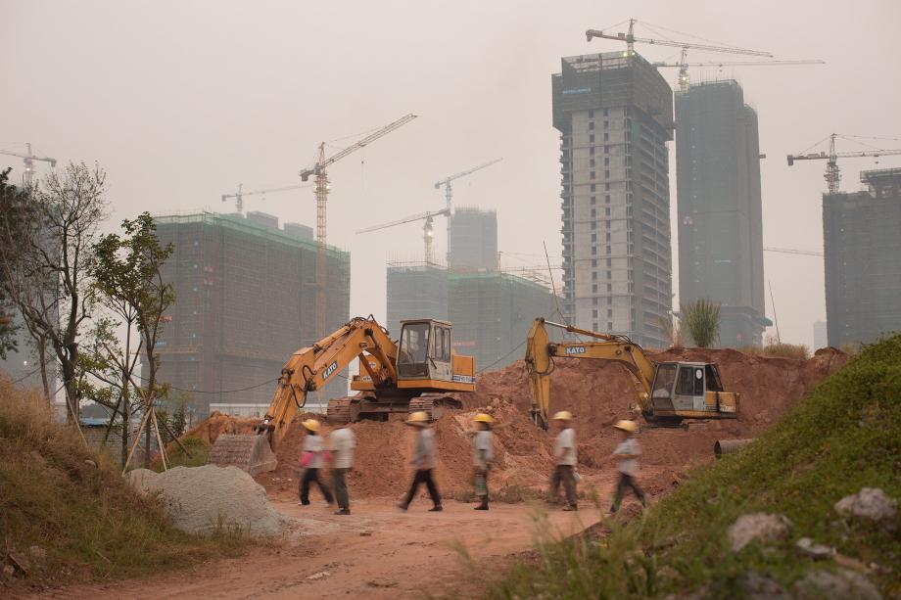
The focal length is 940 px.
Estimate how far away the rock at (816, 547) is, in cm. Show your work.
Opposite edges: (796, 541), (832, 557)
Physical size ≈ 30.3 cm
Size in the image = √((832 - 796)² + (557 - 541)²) = 39 px
Depth = focal length × physical size / size in the image = 940 × 30.3 / 39 = 730.3 cm
